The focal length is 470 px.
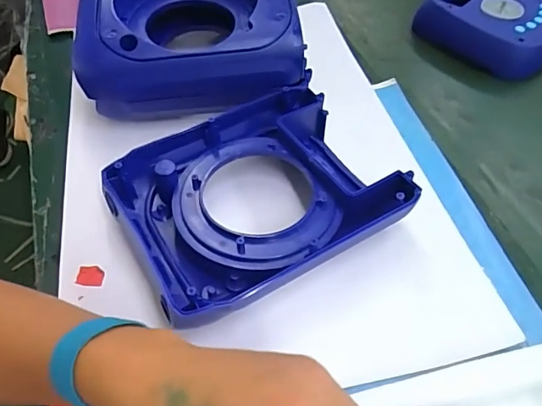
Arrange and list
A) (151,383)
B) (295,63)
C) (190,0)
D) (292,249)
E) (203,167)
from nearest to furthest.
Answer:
1. (151,383)
2. (292,249)
3. (203,167)
4. (295,63)
5. (190,0)

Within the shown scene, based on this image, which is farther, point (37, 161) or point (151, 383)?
point (37, 161)

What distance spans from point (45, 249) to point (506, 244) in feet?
1.343

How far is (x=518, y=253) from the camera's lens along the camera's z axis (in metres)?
0.422

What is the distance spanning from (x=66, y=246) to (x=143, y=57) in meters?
0.187

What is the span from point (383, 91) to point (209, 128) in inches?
9.36

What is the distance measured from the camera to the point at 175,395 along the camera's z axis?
0.725 feet

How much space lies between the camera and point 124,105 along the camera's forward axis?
468mm

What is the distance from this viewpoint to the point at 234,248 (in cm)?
36.8

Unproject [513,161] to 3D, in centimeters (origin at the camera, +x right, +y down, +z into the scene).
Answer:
(25.4, -4.3, 50.1)

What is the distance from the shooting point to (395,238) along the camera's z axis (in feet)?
1.340

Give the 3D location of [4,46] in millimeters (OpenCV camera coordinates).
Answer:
(-997, -585, 1735)

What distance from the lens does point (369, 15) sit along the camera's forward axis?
70.6 cm

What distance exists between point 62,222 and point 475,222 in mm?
375

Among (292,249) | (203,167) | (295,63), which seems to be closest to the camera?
(292,249)

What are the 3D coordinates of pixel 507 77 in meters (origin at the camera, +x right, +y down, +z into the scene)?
(0.297, -0.158, 0.601)

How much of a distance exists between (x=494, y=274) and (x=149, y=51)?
1.208 ft

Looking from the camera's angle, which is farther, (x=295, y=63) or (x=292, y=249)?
(x=295, y=63)

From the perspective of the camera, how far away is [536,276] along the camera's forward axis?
0.414 meters

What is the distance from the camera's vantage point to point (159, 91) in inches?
18.14

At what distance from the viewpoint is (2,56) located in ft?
5.806

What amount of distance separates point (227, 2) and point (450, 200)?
323 mm
